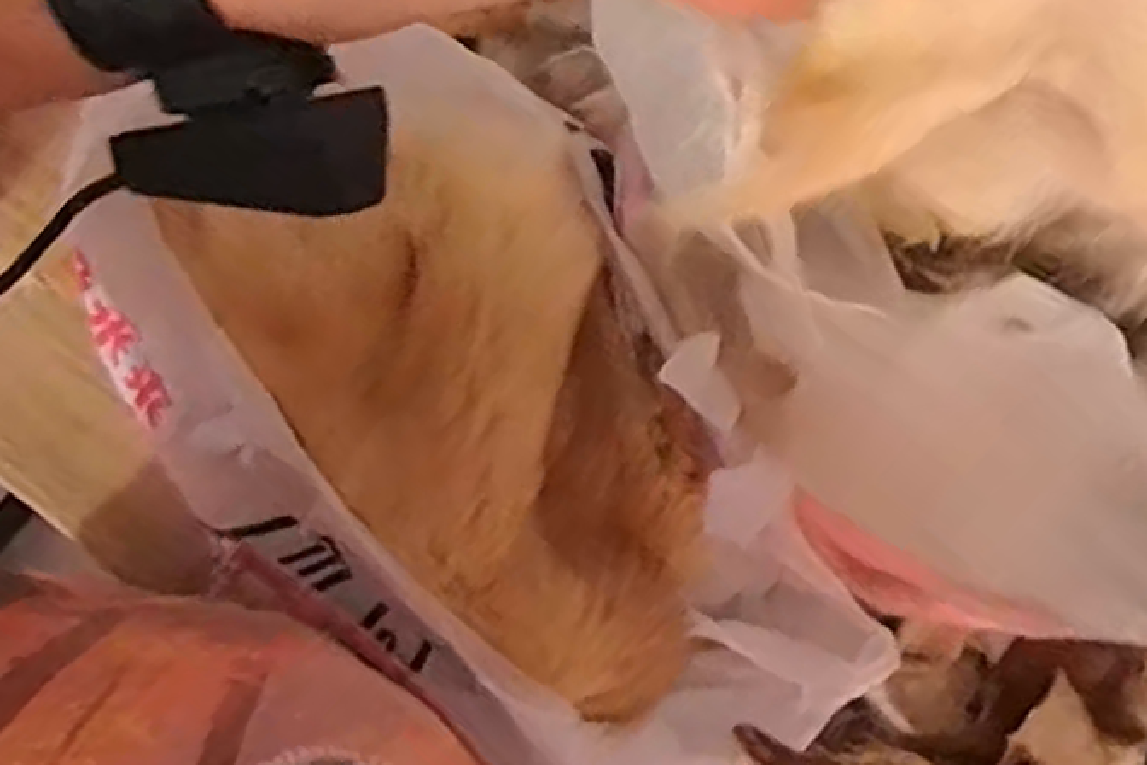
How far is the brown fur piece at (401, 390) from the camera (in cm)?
39.7
